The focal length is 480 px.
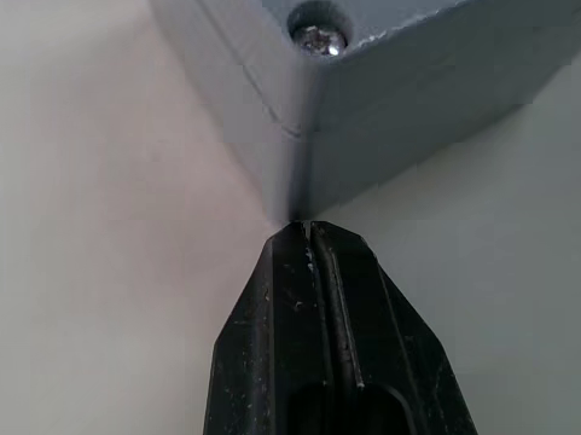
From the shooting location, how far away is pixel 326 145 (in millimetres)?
70

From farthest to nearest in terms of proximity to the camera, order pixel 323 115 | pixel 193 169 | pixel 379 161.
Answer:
pixel 193 169
pixel 379 161
pixel 323 115

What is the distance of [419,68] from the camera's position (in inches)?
2.61

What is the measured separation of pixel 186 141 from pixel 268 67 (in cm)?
6.0

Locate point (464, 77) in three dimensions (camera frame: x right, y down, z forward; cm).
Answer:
(2.8, -2.2, 7.7)

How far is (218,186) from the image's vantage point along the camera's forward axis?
0.114 metres

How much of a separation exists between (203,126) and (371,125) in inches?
2.31

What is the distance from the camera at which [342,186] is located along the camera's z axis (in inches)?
3.68

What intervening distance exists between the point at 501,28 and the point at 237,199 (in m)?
0.066

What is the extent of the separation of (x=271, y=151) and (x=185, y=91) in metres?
0.056

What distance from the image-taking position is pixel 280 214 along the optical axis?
9.8 cm

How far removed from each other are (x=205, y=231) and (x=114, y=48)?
0.059 metres

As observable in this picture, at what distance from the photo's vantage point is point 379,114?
0.071 meters

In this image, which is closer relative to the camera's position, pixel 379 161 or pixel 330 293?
pixel 330 293

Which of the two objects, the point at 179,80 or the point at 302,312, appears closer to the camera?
the point at 302,312

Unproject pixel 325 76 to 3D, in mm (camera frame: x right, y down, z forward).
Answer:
(4, -17, 56)

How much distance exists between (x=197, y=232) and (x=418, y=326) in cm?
6.0

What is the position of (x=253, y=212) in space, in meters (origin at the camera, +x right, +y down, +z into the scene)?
(-0.009, -0.001, 0.112)

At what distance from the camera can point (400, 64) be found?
2.47 inches

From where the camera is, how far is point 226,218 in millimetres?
111

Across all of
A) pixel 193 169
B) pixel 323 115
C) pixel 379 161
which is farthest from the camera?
pixel 193 169

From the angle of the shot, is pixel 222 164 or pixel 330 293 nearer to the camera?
pixel 330 293

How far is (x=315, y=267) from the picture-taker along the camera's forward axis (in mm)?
76
